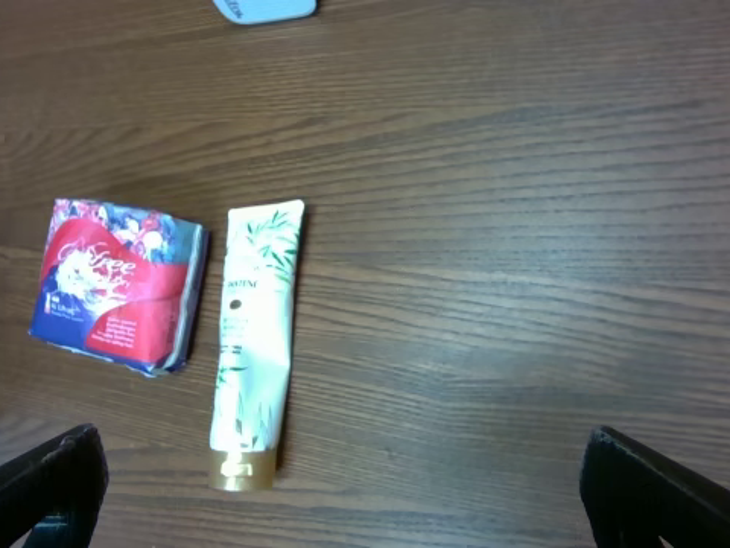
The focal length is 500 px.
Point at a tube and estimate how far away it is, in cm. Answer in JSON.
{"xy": [265, 226], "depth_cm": 38.2}
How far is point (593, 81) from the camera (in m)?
0.34
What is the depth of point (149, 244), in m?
0.38
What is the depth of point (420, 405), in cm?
34.9
